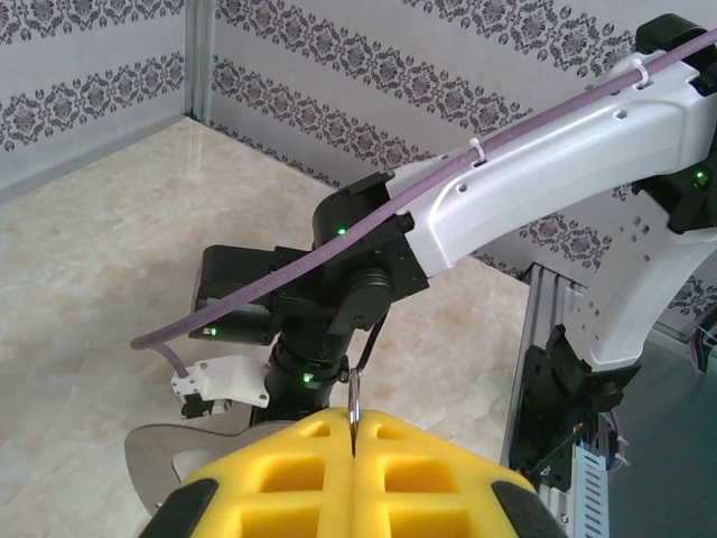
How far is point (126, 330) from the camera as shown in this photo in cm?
49.4

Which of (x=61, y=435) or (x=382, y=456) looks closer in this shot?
(x=382, y=456)

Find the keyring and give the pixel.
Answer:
(354,406)

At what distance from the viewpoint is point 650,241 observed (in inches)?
13.61

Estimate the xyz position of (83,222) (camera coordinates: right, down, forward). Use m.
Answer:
(-0.361, -0.068, 0.589)

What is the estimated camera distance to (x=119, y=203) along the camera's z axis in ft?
2.074

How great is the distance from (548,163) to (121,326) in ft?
1.517

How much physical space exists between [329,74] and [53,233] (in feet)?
1.634

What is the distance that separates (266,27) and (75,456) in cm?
70.4

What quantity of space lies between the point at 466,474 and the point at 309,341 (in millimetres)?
262

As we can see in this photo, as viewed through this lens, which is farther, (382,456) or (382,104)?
(382,104)

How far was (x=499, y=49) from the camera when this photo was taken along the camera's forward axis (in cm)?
63.8

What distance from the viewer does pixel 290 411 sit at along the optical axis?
0.355 metres

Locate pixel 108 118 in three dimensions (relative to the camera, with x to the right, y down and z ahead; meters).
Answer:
(-0.403, -0.256, 0.725)

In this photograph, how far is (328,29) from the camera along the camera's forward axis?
0.720 m

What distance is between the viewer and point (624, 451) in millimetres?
554

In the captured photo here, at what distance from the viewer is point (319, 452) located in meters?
0.073

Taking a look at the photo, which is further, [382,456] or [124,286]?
[124,286]
